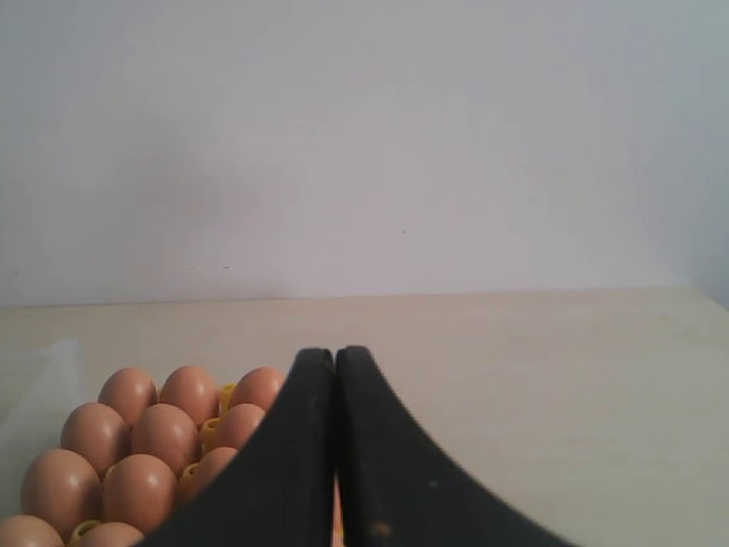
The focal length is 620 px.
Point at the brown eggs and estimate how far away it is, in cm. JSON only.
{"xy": [140, 491], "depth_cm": 34.3}
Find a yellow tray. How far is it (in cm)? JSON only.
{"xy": [211, 431], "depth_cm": 42.0}
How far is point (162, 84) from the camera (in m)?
0.645
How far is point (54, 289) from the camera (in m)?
0.731
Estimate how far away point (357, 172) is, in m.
0.678
